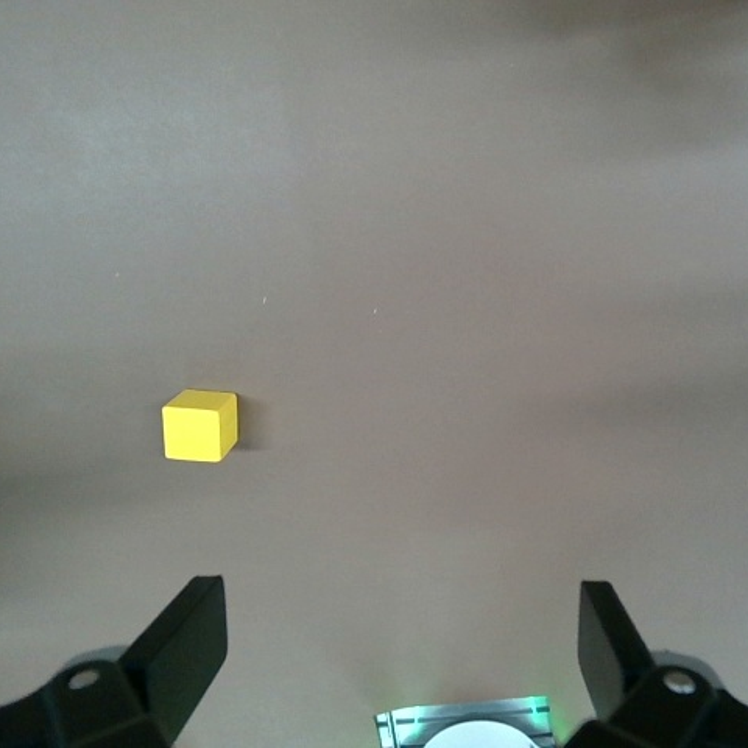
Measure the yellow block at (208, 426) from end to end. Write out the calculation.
Physical size ≈ 6.4 cm
Opposite edges: (162, 426), (239, 426)
Size in pixels = 239 - 162 = 77 px
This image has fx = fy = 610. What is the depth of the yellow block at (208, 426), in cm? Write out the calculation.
Distance from the camera = focal length * physical size / size in pixels = 610 * 6.4 / 77 = 50.7 cm
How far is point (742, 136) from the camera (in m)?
0.50
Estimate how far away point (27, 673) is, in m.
0.65
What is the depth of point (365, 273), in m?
0.53
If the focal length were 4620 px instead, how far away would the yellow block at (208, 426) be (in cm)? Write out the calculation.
Distance from the camera = focal length * physical size / size in pixels = 4620 * 6.4 / 77 = 384.0 cm
